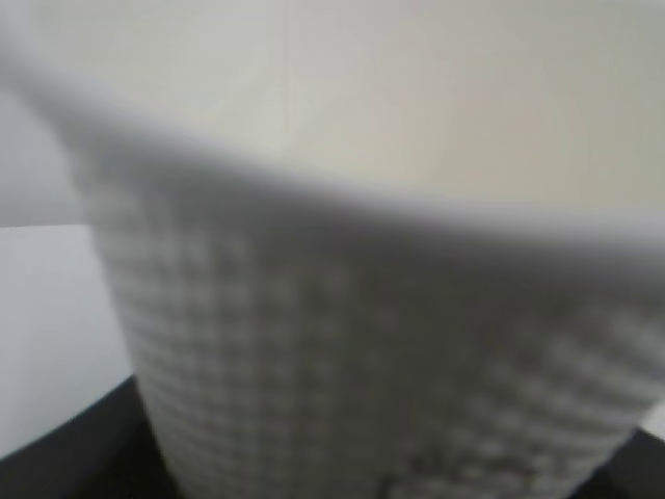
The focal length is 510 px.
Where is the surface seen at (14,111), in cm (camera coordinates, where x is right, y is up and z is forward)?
(-13.7, 5.2, 22.1)

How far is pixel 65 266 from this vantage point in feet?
0.703

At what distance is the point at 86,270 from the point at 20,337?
4.2 cm

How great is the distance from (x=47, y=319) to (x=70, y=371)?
0.091 feet

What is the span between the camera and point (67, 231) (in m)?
0.235

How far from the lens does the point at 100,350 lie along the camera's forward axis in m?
0.182

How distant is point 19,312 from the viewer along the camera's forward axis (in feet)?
0.619

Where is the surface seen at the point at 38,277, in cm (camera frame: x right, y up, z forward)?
(-11.7, -1.8, 20.6)

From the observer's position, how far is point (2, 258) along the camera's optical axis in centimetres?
21.0

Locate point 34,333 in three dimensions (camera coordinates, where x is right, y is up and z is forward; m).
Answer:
(-0.105, -0.036, 0.182)

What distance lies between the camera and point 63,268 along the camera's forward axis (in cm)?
21.3

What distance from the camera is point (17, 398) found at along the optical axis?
160 millimetres

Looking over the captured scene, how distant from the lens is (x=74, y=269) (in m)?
0.214

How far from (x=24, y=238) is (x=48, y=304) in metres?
0.046

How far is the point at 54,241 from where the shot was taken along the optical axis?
227 millimetres
